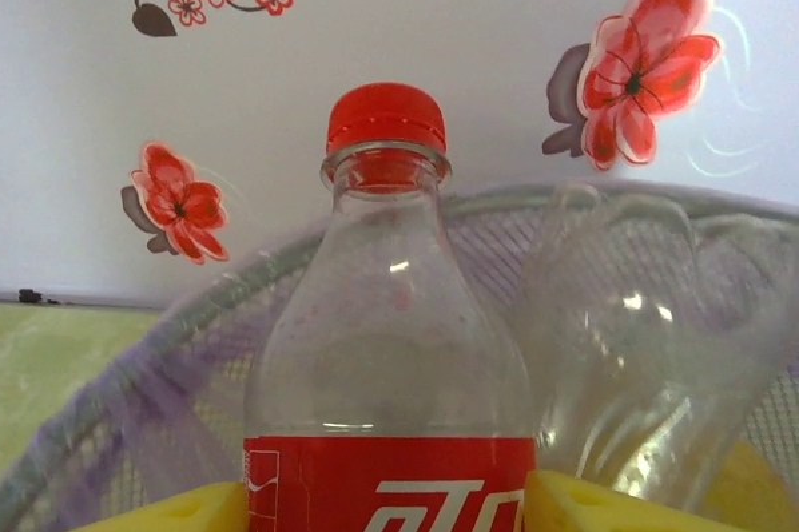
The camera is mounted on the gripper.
gap fingertips the bottle @ (390,424) (meters) ... 0.02
depth to the red label (meters) ... 0.08
